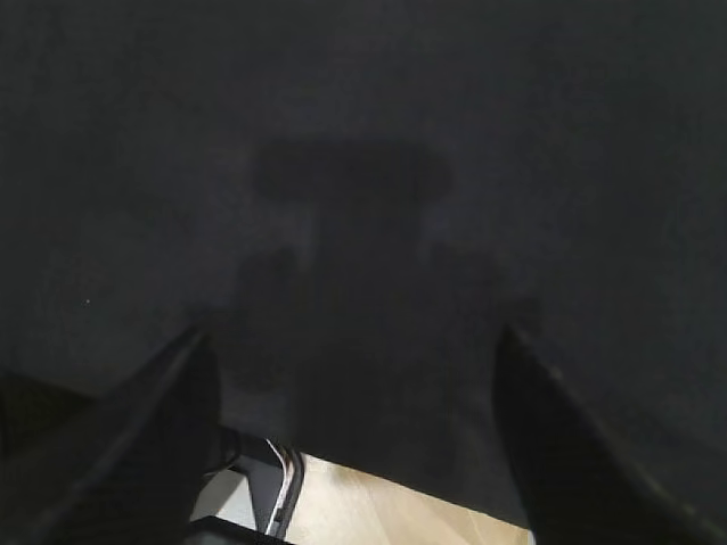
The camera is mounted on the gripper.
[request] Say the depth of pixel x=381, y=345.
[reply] about 206 millimetres
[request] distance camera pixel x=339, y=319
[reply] about 209 millimetres
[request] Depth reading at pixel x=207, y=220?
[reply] about 221 millimetres
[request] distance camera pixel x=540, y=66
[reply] about 210 millimetres
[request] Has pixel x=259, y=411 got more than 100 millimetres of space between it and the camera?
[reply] yes
